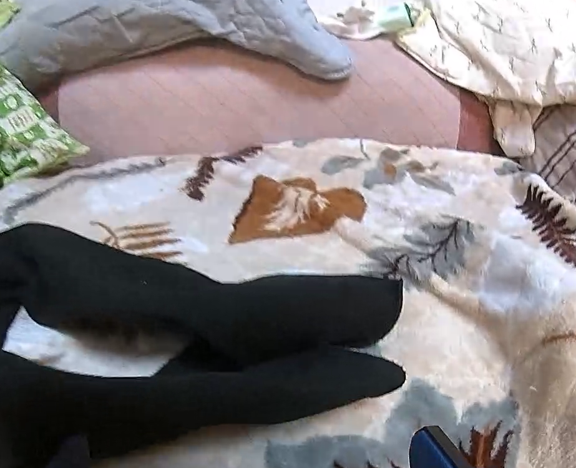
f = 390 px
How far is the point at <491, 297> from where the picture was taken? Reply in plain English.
I'd estimate 9.2 inches.
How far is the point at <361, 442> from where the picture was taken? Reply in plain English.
I'd estimate 6.4 inches.
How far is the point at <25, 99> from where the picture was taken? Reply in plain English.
I'd estimate 17.8 inches.
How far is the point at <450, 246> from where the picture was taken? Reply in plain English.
I'd estimate 11.5 inches.
